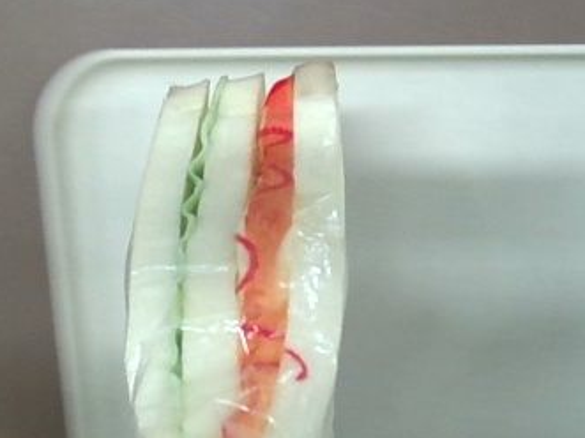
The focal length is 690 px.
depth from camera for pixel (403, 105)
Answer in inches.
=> about 11 in
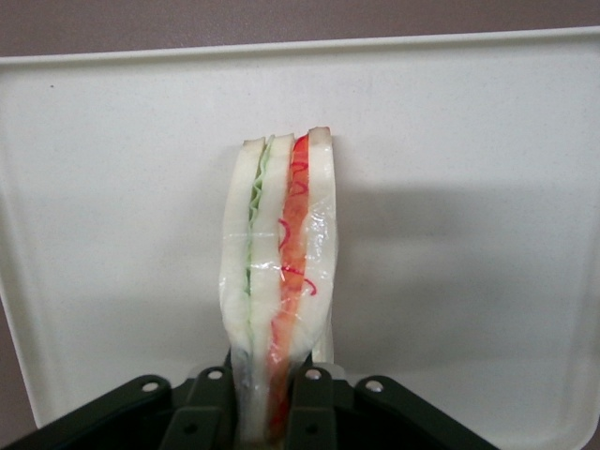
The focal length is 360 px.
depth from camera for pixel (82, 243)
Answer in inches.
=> about 9 in
